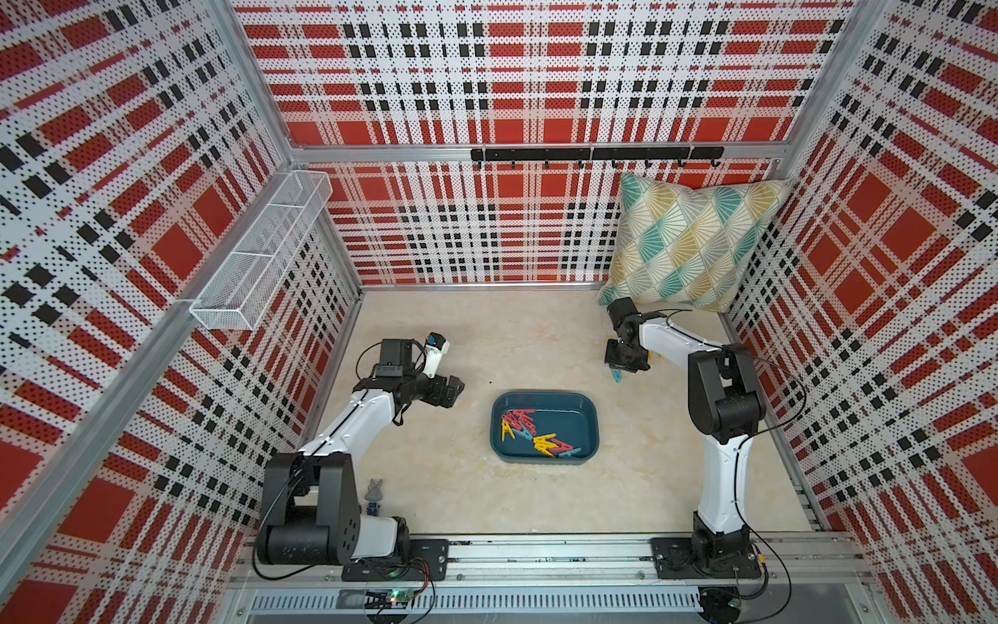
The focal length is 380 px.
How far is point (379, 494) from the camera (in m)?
0.83
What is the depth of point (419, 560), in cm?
74.6
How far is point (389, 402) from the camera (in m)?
0.62
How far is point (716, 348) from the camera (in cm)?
60.2
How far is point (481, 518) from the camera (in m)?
0.81
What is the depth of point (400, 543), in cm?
66.6
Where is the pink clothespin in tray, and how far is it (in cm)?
(518, 418), 93.6 cm
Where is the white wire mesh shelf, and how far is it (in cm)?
(240, 291), 70.5 cm
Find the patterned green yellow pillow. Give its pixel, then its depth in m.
(680, 246), 0.964 m
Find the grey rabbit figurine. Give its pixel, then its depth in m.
(373, 494), 0.814 m
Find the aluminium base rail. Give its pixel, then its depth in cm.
(510, 582), 73.5 cm
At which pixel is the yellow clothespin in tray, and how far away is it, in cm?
(542, 443), 89.7 cm
